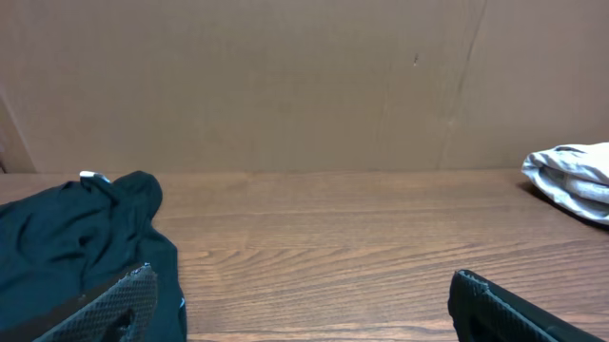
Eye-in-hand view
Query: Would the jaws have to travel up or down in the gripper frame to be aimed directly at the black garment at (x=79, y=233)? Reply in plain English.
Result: The gripper should go down.
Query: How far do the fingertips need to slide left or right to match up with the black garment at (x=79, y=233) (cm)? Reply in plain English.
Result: Something like 25.8 centimeters left.
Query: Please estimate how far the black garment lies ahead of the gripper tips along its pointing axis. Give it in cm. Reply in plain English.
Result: 21.1 centimeters in the pointing direction.
